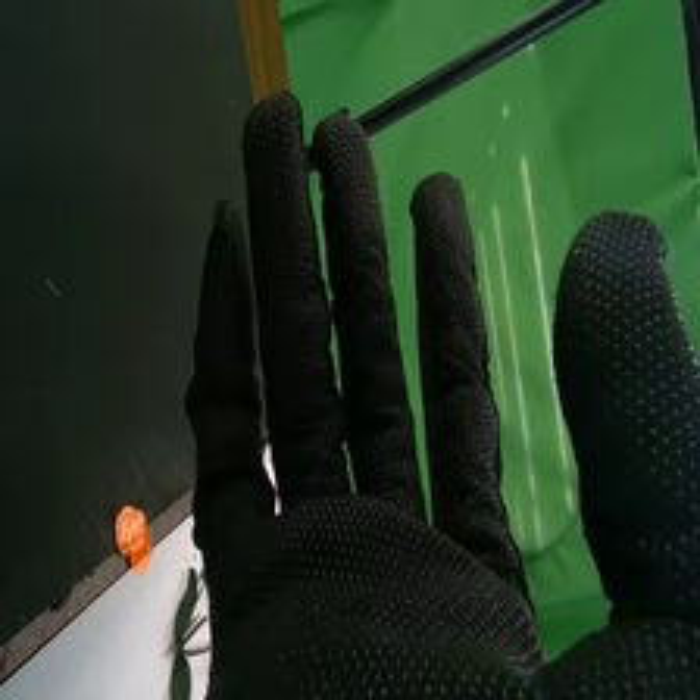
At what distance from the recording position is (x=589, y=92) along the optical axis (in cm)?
110.9

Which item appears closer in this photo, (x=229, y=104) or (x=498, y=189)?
(x=229, y=104)

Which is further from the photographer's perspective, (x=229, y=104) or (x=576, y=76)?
(x=576, y=76)

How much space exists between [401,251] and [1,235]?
1.157m

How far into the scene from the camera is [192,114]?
0.975 feet

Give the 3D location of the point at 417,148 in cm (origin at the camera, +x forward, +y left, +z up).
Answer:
(123.1, -22.2, 39.1)

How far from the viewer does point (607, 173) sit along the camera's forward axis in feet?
3.641

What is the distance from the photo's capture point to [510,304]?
118.7cm

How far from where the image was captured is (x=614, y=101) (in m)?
1.096

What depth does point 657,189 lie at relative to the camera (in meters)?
1.087

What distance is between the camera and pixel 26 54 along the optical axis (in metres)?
0.200

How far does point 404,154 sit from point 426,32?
24.0cm

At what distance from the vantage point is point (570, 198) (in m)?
1.132

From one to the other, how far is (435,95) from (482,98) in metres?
0.837

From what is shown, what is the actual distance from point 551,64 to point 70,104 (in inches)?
50.95

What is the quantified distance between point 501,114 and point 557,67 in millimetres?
184

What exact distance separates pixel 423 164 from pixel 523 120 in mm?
329

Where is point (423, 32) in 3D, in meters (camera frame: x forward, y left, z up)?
(1.210, -0.241, 0.610)

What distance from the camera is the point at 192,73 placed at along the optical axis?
0.300 metres

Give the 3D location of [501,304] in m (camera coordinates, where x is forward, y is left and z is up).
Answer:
(1.194, -0.502, 0.082)
